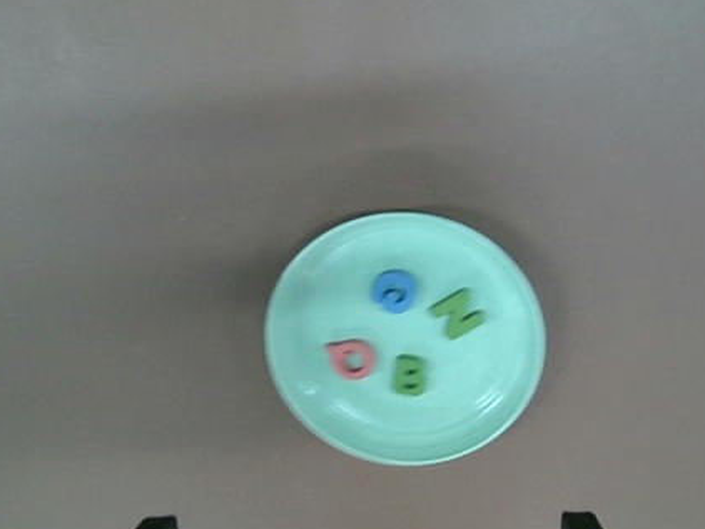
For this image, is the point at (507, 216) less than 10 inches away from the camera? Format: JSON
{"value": false}

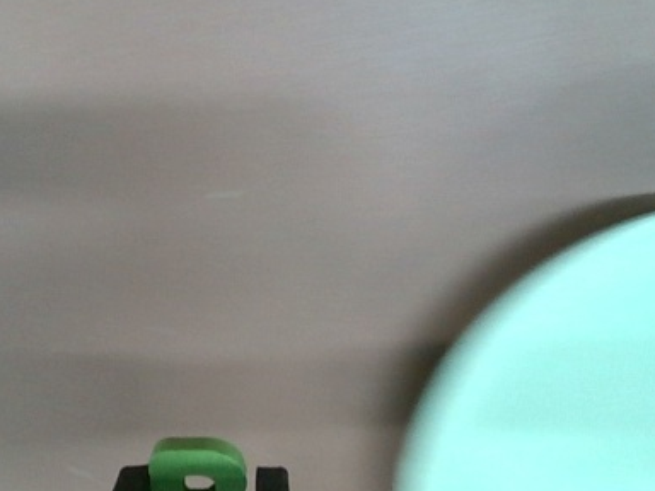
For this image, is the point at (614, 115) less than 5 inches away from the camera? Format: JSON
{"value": false}

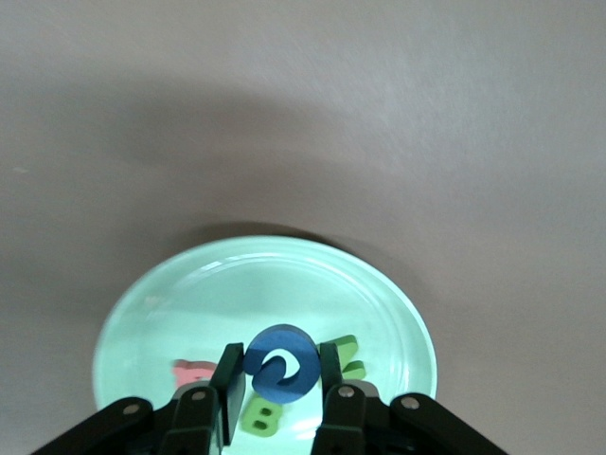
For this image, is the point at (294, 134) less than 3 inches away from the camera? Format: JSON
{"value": false}

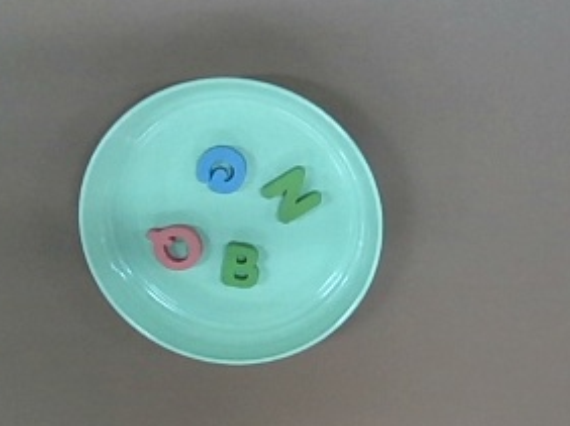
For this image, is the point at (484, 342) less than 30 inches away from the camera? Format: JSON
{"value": true}

